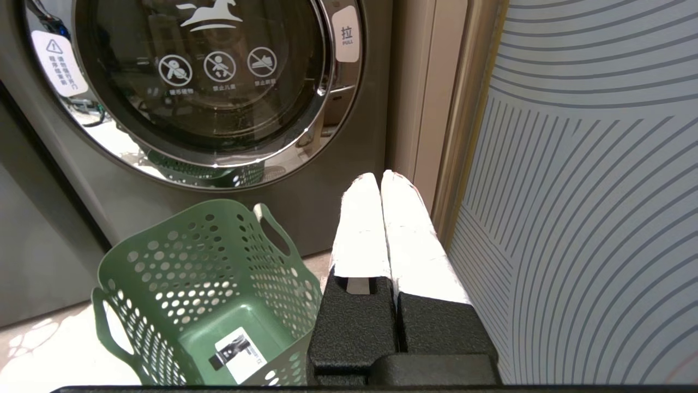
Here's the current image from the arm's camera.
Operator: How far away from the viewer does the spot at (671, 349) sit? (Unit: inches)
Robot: 10.3
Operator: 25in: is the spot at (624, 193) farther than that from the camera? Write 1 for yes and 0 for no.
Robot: 0
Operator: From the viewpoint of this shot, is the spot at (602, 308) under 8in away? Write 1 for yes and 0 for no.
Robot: 0
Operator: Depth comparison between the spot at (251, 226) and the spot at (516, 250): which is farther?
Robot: spot at (251, 226)
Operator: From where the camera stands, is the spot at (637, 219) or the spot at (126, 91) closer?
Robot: spot at (637, 219)
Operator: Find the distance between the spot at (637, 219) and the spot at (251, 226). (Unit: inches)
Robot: 23.9
